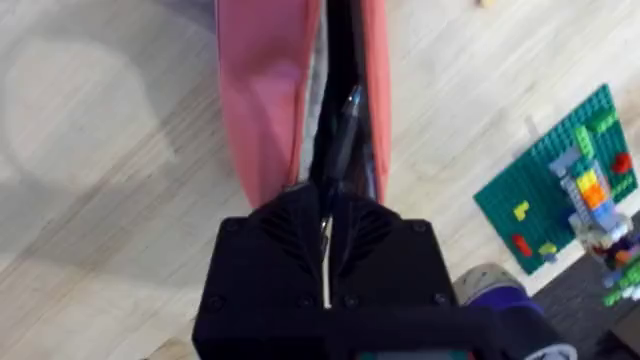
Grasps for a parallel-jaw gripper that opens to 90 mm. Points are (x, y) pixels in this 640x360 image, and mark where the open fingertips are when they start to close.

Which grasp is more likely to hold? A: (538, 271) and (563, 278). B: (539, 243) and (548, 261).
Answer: B

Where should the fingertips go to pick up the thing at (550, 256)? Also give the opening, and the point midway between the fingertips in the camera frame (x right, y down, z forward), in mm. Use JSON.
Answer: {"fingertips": [[528, 264], [565, 235]], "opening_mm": 52, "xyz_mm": [256, 86, 421]}

